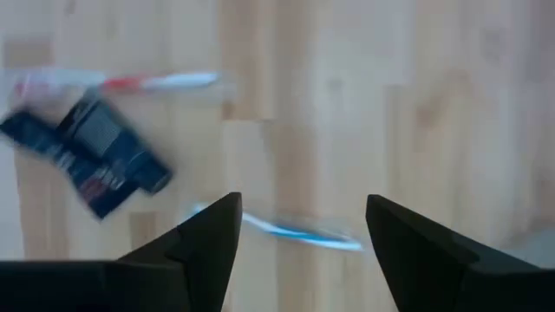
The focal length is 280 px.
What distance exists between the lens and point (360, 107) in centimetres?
26.4

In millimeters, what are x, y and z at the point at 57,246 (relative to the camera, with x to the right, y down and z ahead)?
(-195, 79, 248)

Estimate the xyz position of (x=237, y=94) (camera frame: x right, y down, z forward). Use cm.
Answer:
(-3.7, -5.6, 25.3)

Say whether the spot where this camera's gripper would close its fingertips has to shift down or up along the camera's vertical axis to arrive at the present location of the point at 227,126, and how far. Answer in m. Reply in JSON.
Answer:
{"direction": "up", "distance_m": 0.046}

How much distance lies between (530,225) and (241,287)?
0.30 metres

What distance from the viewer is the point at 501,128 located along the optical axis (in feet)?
0.91

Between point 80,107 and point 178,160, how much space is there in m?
0.09

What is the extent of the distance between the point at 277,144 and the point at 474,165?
0.20 m

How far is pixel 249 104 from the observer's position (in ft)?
0.83

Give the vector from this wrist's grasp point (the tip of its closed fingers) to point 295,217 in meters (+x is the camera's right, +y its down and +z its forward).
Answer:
(0.005, 0.037, 0.155)

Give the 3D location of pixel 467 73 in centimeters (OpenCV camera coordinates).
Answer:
(18.3, -8.1, 27.1)

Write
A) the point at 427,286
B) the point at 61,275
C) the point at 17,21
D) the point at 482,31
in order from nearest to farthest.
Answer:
1. the point at 61,275
2. the point at 427,286
3. the point at 17,21
4. the point at 482,31

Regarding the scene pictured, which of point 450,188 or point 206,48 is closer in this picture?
point 206,48

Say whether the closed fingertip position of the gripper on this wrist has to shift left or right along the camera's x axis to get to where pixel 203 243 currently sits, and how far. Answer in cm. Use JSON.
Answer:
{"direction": "left", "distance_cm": 2.8}

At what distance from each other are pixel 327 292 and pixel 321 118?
6.59 inches

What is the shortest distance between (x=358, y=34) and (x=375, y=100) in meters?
0.06

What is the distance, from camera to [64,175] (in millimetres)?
244

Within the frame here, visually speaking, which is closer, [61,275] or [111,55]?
[61,275]

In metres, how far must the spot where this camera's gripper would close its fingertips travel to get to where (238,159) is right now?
0.15

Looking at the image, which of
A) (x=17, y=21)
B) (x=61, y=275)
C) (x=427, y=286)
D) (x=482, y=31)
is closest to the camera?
(x=61, y=275)

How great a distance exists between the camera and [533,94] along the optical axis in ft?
0.91

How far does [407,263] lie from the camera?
79mm

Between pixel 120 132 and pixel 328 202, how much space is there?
0.628ft

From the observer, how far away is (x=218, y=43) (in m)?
0.25

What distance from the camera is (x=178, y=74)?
0.25 metres

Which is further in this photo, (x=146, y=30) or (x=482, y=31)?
(x=482, y=31)

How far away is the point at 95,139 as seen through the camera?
23.1 cm
